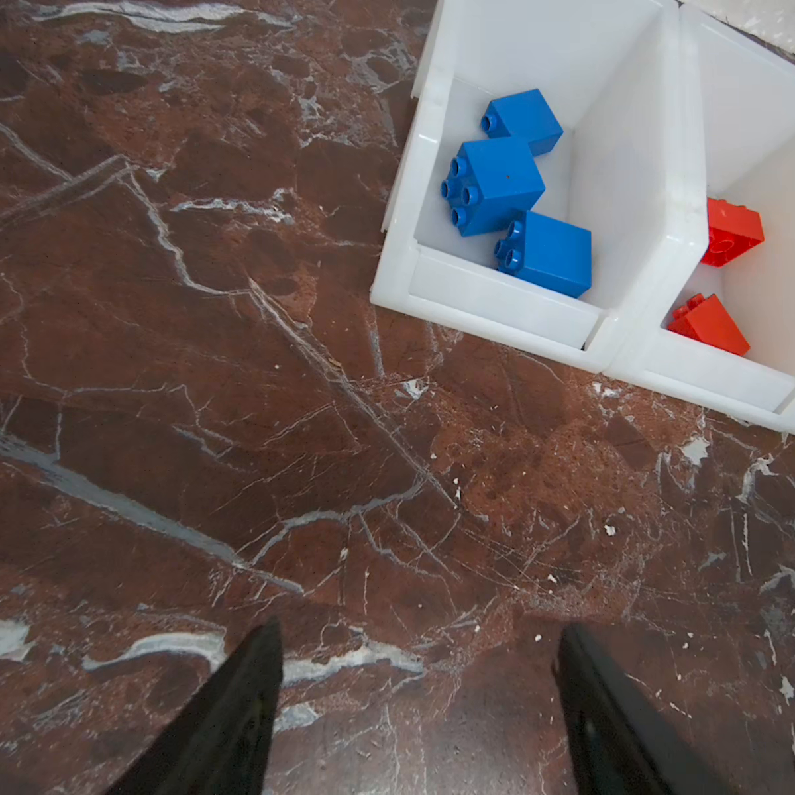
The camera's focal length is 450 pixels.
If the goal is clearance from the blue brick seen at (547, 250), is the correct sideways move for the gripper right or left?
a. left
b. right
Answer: a
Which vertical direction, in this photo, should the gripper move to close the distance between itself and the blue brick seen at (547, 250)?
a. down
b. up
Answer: b
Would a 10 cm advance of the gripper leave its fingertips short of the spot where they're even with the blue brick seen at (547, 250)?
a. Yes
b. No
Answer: a
